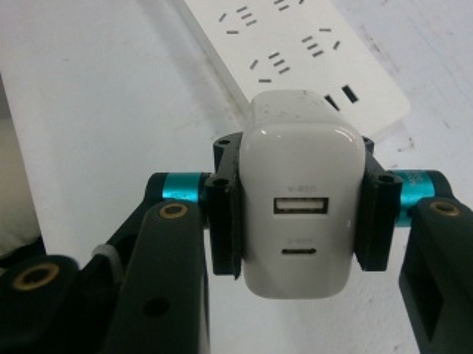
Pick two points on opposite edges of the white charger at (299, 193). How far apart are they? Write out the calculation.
True size ≈ 3.1 cm
Edge pixels: (243, 193), (358, 193)
Size in the image = 358 − 243 = 115 px
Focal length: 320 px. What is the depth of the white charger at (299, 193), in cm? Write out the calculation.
Distance from the camera = focal length × true size ÷ size in the image = 320 × 3.1 ÷ 115 = 8.6 cm
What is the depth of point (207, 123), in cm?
22.2
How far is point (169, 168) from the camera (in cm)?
21.2
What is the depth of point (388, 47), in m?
0.24
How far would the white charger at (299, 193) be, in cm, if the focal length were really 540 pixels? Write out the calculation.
Distance from the camera = focal length × true size ÷ size in the image = 540 × 3.1 ÷ 115 = 14.6 cm
